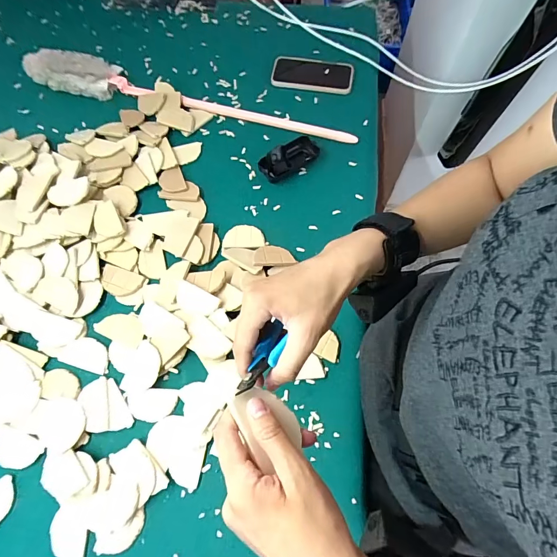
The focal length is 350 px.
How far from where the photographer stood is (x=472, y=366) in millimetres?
211

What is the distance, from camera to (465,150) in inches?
33.84

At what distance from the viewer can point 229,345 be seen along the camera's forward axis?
490mm

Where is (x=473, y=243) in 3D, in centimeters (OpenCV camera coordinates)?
(12.4, -2.2, 22.4)

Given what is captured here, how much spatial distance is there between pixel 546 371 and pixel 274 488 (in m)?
0.163

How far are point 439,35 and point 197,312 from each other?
724mm

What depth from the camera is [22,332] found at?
0.517 meters

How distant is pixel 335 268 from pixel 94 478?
1.338 feet

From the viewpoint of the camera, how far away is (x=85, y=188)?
57.1cm

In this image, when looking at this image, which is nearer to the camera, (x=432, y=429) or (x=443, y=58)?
(x=432, y=429)

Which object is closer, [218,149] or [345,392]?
[345,392]

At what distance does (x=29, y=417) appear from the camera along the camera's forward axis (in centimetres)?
47.8

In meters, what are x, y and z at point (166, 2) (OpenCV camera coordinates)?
(-0.254, -0.627, 0.803)

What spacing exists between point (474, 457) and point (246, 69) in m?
0.750

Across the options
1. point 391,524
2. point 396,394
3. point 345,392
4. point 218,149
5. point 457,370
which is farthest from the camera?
point 218,149

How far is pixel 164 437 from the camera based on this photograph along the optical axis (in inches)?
18.44

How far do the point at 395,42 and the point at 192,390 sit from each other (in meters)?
1.688

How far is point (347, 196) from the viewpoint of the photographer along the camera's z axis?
607 millimetres

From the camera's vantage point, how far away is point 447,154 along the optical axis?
88.6cm

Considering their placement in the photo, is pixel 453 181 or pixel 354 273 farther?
pixel 453 181

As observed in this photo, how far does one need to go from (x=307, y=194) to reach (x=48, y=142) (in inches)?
19.55

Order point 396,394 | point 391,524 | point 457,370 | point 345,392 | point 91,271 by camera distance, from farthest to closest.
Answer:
1. point 91,271
2. point 345,392
3. point 391,524
4. point 396,394
5. point 457,370

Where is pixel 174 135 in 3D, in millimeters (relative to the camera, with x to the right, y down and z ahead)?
(-196, -269, 666)
